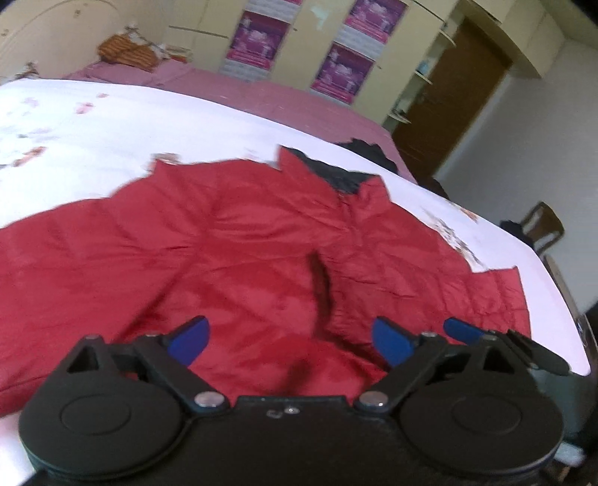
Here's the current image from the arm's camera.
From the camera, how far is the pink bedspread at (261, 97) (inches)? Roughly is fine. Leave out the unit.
51
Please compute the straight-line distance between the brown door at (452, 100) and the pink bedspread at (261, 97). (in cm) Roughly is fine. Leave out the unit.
227
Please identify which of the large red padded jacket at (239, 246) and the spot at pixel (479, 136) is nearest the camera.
large red padded jacket at (239, 246)
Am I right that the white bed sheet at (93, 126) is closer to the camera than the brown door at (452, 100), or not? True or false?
True.
